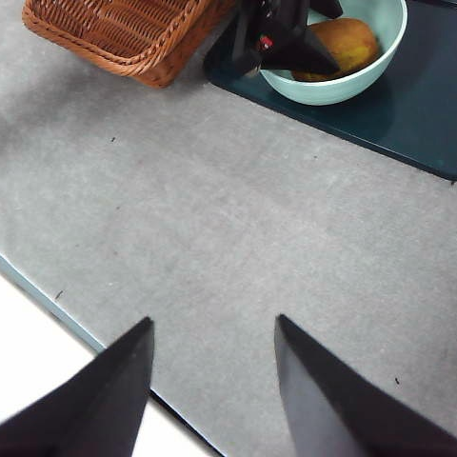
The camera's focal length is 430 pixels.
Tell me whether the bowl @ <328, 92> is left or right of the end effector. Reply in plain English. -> Right for the bowl @ <328, 92>.
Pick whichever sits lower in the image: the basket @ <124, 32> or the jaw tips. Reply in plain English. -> The jaw tips are lower in the image.
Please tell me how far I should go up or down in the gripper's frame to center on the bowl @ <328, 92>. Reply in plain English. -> In the tool frame, the vertical correction needed to align with the bowl @ <328, 92> is 49 mm up.
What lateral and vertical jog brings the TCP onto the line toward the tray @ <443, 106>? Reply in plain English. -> Move the gripper 183 mm to the right and 38 mm up.
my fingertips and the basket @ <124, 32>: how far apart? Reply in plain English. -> Distance is 435 mm.
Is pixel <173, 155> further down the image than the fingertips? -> No.
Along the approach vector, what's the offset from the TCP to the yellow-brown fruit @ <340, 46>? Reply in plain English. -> 260 mm from the fingertips.
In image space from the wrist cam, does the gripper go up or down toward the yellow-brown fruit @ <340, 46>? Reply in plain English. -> Looks like up.
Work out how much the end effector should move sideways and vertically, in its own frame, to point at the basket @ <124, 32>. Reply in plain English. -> The sideways and vertical offset from the gripper's axis to the basket @ <124, 32> is 96 mm to the left and 100 mm up.
